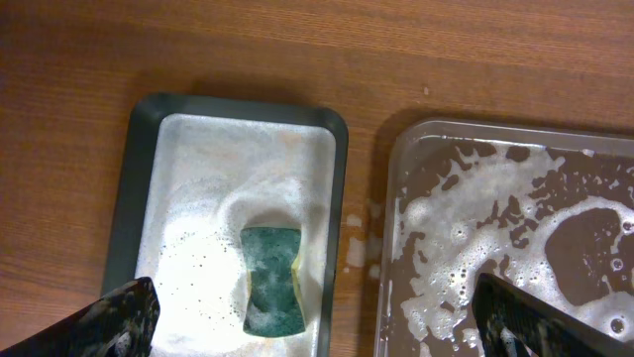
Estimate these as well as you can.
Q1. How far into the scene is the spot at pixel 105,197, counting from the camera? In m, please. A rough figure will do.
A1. 0.31 m

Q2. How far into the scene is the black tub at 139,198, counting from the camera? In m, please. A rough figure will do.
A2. 0.29 m

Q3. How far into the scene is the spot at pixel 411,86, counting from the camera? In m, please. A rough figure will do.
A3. 0.32 m

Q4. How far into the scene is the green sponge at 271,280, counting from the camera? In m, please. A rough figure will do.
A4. 0.27 m

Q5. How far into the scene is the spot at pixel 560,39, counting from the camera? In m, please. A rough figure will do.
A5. 0.33 m

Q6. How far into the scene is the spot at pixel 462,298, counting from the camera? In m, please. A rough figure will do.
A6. 0.29 m

